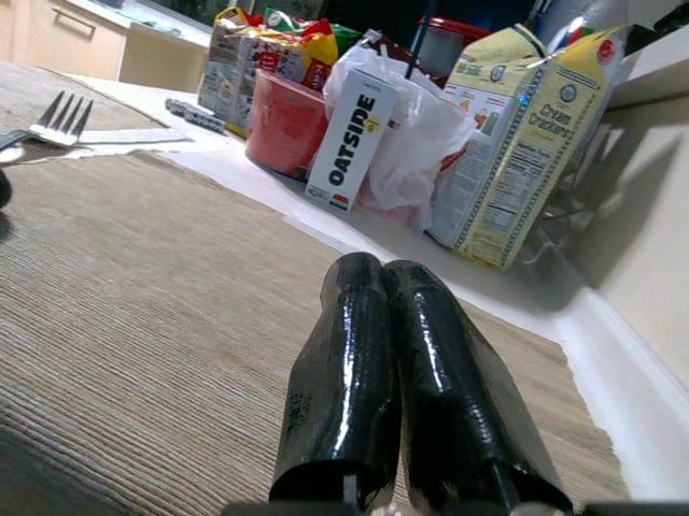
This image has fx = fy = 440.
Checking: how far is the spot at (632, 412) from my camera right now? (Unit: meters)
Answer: 0.211 m
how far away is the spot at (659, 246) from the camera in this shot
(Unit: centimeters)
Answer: 28.2 cm
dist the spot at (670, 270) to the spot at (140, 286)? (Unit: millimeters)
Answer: 293 mm
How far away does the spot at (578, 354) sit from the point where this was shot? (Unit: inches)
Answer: 10.7 in
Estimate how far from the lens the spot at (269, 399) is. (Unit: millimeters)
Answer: 145 mm
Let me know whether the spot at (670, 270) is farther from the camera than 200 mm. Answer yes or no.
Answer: Yes
